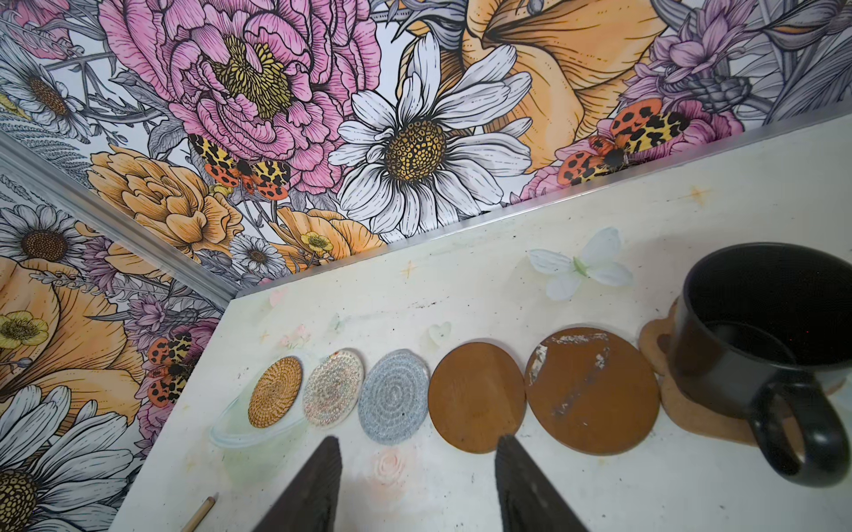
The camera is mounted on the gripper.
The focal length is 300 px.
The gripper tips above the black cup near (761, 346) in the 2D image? no
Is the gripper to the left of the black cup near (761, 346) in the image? yes
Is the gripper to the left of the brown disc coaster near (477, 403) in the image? yes
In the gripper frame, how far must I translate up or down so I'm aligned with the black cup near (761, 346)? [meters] down: 0.060 meters
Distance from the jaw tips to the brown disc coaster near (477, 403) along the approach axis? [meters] 0.166 meters
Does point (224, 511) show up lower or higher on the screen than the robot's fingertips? lower
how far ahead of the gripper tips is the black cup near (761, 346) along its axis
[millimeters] 124 millimeters
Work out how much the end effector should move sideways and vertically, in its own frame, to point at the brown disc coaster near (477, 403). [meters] right: 0.066 meters, down: 0.162 meters
